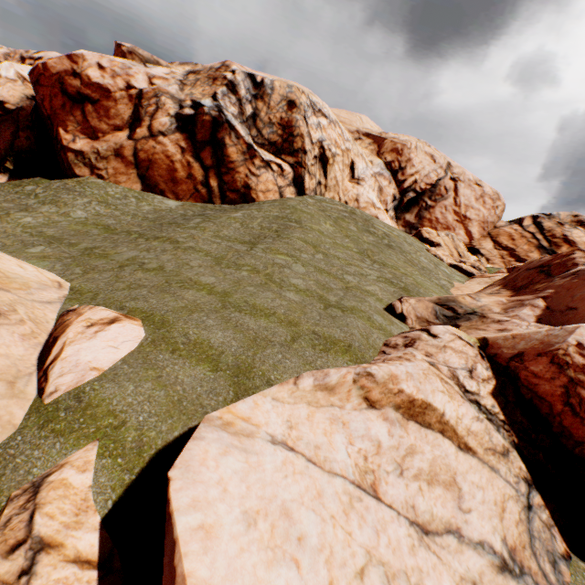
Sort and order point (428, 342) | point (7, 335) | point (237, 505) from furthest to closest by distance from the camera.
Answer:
1. point (428, 342)
2. point (7, 335)
3. point (237, 505)

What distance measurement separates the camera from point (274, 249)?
57.4ft

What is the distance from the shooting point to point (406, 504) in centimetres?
566

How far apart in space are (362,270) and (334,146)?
22.4 metres

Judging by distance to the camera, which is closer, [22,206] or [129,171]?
[22,206]

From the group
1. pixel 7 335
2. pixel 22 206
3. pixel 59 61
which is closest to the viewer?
pixel 7 335

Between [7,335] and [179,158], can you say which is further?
[179,158]

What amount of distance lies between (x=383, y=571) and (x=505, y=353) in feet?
25.0

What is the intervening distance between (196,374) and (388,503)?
16.9 ft

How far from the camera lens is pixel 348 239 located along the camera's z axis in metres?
23.0

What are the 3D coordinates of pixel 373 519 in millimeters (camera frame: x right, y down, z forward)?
(1385, 3889, 5008)

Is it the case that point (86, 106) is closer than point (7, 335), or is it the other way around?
point (7, 335)

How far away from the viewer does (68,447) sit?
5.25 m

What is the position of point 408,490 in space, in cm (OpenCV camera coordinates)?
(233, 399, 589)

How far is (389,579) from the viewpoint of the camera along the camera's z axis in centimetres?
438

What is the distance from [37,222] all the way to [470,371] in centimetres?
2482

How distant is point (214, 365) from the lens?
26.4 ft

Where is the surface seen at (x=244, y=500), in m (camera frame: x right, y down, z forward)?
(-0.70, 3.02, 4.24)

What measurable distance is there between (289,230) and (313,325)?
39.8ft

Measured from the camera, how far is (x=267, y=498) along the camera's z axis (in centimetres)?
441

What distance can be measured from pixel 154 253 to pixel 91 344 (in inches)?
329

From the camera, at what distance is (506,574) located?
18.0ft

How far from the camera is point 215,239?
18.2m
